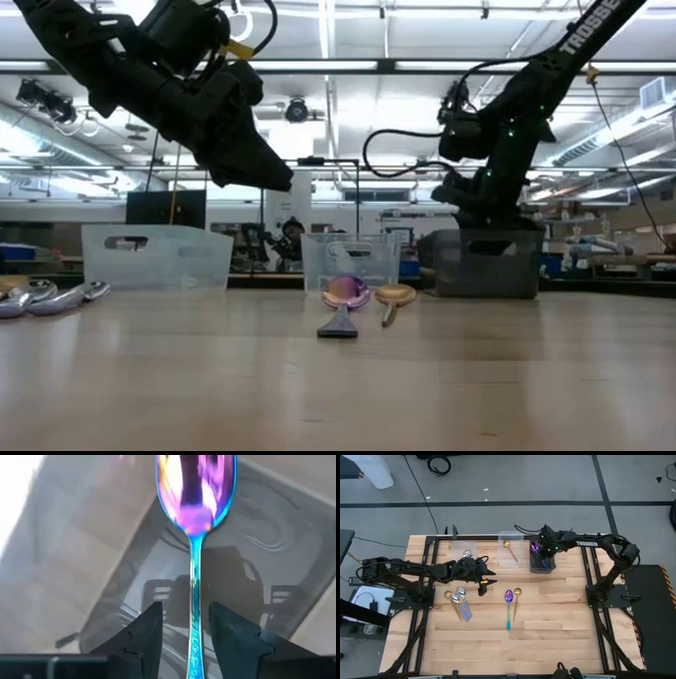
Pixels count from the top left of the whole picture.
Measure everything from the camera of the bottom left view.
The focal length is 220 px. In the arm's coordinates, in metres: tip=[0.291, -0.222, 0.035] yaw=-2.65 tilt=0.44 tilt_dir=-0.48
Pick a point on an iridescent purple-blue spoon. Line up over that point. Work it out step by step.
Iridescent purple-blue spoon: pixel (194, 498)
Where the gripper would land: (193, 603)
Error right in the image ≈ 0.002 m
Error up in the image ≈ 0.057 m
Image right, in the arm's axes = (cos(yaw), sin(yaw)) = (cos(-2.65), sin(-2.65)) = (-0.882, -0.472)
Image up, in the arm's axes = (-sin(yaw), cos(yaw)) = (0.472, -0.882)
Move = error right × image right + error up × image up = 0.002 × (-0.882, -0.472) + 0.057 × (0.472, -0.882) = (0.025, -0.051) m
New position = tip + move = (0.291, -0.222) + (0.025, -0.051) = (0.316, -0.273) m
Distance to move = √(0.025² + (-0.051)²) = 0.057 m
Lined up to begin with (within 0.02 m)? 0.057 ≥ 0.02, so no
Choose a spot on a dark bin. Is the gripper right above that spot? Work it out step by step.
Dark bin: pixel (289, 545)
Where the gripper would land: (193, 603)
Error right in the image ≈ 0.055 m
Error up in the image ≈ 0.035 m
Image right, in the arm's axes = (cos(yaw), sin(yaw)) = (cos(-2.65), sin(-2.65)) = (-0.882, -0.472)
Image up, in the arm's axes = (-sin(yaw), cos(yaw)) = (0.472, -0.882)
Move = error right × image right + error up × image up = 0.055 × (-0.882, -0.472) + 0.035 × (0.472, -0.882) = (-0.032, -0.057) m
New position = tip + move = (0.291, -0.222) + (-0.032, -0.057) = (0.259, -0.279) m
Distance to move = √((-0.032)² + (-0.057)²) = 0.065 m
Lined up (within 0.02 m)? 0.065 ≥ 0.02, so no
